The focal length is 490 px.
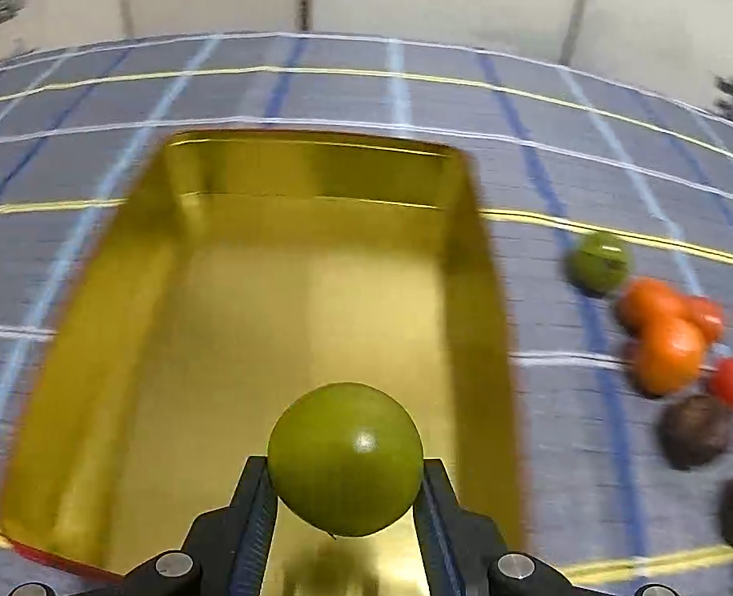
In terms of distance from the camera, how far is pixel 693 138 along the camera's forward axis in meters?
0.469

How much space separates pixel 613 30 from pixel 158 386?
0.959 m

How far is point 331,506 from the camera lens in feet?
0.323

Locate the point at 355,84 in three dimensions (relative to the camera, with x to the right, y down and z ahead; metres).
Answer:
(-0.008, -0.199, 0.427)

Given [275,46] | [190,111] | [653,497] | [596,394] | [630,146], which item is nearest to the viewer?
[653,497]

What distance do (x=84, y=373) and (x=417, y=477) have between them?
0.519 feet

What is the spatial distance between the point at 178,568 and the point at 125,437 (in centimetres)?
14.2

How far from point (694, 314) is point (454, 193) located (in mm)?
158

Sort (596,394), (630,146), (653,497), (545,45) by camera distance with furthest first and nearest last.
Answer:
(545,45)
(630,146)
(596,394)
(653,497)

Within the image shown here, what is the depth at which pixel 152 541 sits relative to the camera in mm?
162

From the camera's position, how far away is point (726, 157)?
0.456m

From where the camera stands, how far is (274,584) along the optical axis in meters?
0.158

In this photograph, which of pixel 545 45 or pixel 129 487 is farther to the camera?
pixel 545 45

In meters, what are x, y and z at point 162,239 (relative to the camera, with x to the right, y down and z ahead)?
(-0.117, -0.036, 0.266)

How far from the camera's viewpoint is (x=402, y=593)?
0.160 metres

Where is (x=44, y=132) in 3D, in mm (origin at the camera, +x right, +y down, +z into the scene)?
(-289, -159, 361)

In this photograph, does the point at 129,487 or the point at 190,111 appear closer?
the point at 129,487

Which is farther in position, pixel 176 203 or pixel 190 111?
pixel 190 111

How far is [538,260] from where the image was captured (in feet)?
0.937

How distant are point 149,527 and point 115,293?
11.6 cm

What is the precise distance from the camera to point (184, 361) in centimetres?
21.8

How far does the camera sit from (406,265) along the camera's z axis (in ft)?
0.888

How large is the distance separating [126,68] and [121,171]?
0.727 ft
